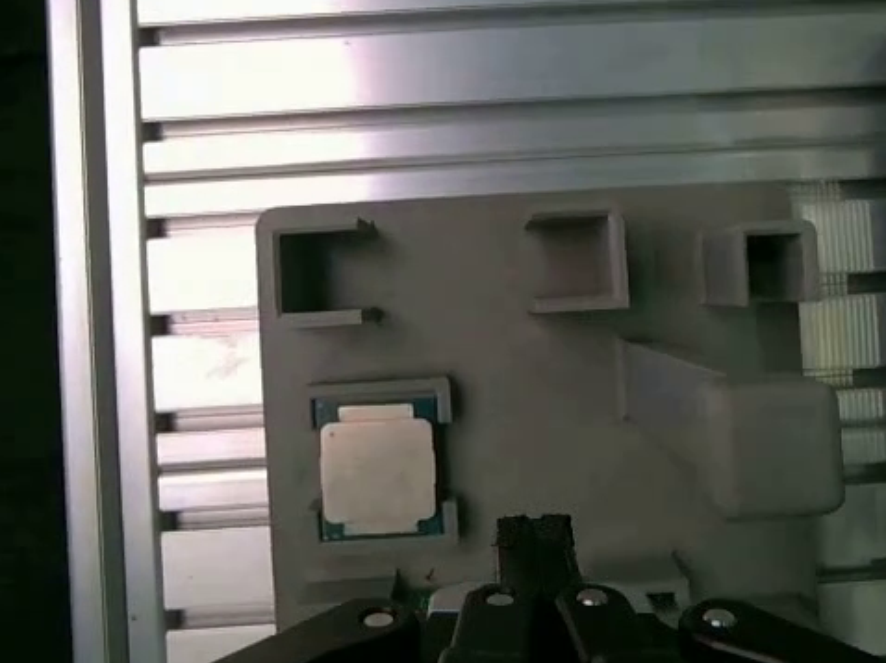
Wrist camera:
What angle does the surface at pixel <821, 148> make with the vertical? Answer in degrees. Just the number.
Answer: 90
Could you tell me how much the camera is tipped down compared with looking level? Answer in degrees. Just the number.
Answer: 86
